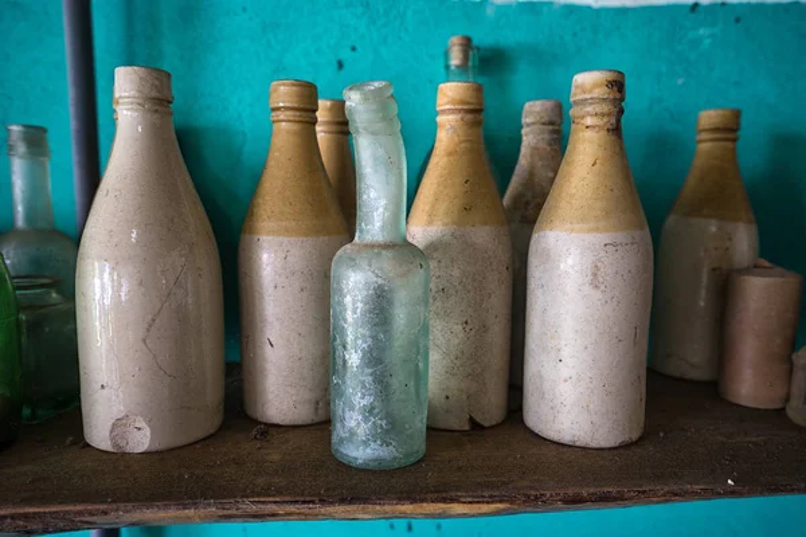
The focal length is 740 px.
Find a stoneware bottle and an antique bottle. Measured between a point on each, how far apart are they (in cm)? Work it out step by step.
Stoneware bottle: pixel (148, 287), depth ~ 39.8 cm
Antique bottle: pixel (379, 302), depth ~ 38.7 cm
Gap in the image plane ~ 12.5 cm
Depth gap = 39.8 - 38.7 = 1.1 cm
Total distance = sqrt(gap in the image plane**2 + depth gap**2) = sqrt(12.5**2 + 1.1**2) = 12.5 cm
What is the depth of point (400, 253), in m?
0.393
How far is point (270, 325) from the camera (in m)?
0.438
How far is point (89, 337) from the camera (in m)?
0.407
